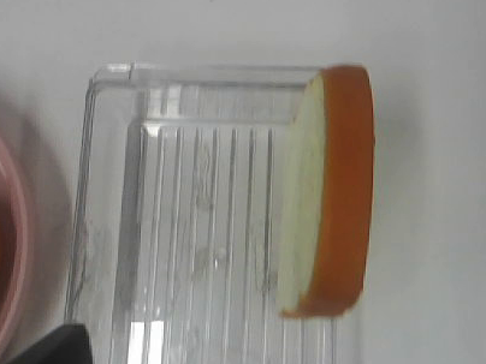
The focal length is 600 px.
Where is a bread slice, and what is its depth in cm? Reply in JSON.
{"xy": [331, 145], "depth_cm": 21.1}
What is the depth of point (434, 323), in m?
0.335
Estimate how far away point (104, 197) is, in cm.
35.1
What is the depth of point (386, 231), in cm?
34.4
